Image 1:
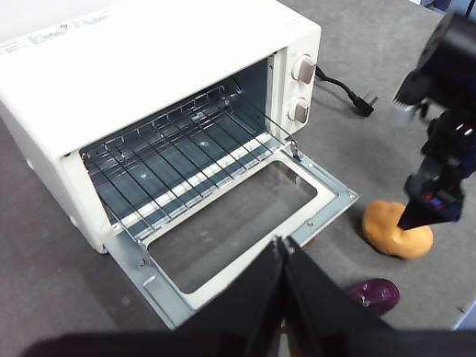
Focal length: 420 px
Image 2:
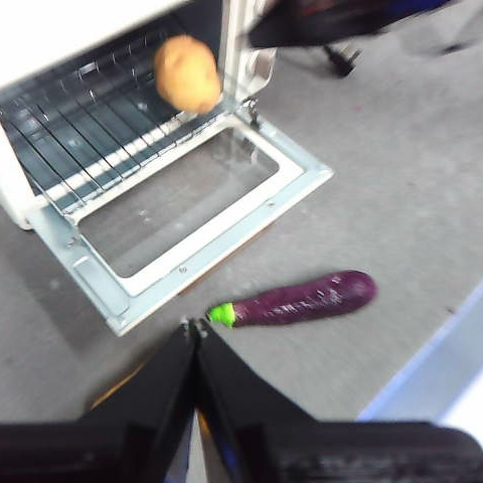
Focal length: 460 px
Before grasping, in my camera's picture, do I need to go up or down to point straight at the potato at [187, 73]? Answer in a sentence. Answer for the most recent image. Move the hand up.
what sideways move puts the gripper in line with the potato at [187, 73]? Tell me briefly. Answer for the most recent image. Probably 0.8 cm left.
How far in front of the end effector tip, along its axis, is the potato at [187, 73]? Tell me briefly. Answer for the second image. Around 39.9 cm forward.
